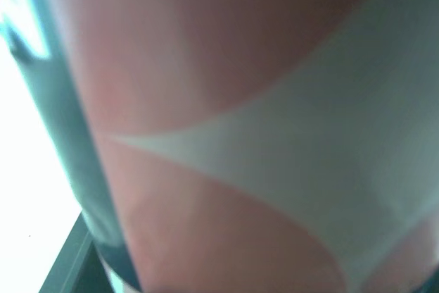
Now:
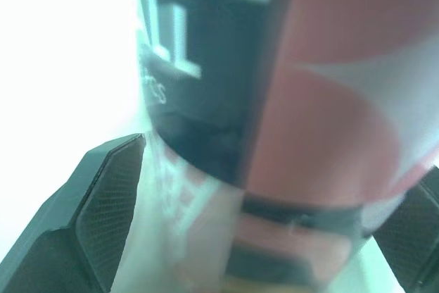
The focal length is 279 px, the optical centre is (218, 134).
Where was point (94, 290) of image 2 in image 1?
out of view
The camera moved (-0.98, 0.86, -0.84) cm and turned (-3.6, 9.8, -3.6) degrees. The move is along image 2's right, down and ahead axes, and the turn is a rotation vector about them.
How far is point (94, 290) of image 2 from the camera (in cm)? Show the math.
Match in image 1: out of view, so can't triangulate
Estimated depth ≈ 6.4 cm
